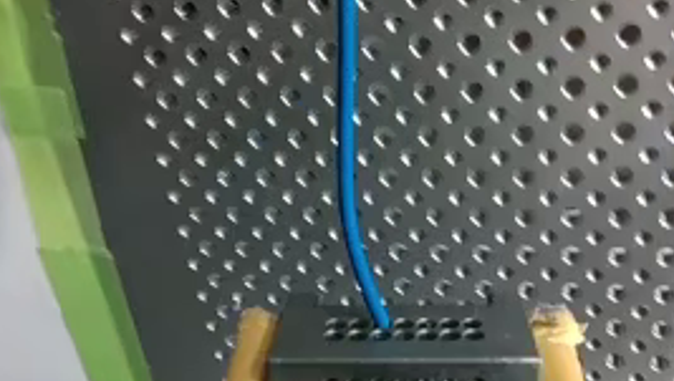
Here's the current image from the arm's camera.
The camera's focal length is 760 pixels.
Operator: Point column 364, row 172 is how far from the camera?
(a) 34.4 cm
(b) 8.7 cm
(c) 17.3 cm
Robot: a
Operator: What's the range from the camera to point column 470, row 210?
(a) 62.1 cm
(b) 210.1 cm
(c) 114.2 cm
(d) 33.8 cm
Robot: d
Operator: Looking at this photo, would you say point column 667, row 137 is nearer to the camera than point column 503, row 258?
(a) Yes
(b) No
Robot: a
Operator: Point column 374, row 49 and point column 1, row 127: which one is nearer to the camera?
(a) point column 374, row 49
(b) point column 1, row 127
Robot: a
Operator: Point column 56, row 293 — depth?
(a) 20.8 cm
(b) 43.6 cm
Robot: b
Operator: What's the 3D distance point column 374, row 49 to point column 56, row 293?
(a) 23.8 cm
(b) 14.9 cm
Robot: a
